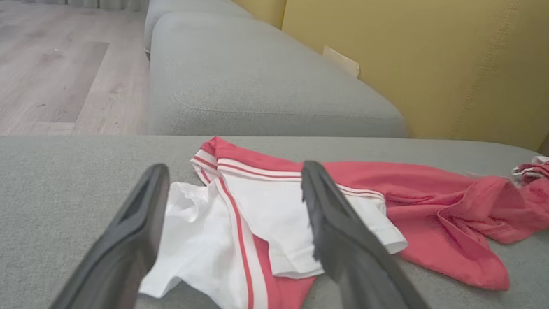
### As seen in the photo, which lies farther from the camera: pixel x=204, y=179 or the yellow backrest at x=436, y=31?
The more distant is the yellow backrest at x=436, y=31.

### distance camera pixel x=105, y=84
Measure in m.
Close to 1.479 meters.

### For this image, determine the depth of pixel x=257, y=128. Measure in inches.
Maybe 26.2 inches.

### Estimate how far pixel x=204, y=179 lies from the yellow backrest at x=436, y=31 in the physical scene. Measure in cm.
Looks like 69.3 centimeters.

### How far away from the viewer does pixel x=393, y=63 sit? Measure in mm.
I'd say 918 millimeters.

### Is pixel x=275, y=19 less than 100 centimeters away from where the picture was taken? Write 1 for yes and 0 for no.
0

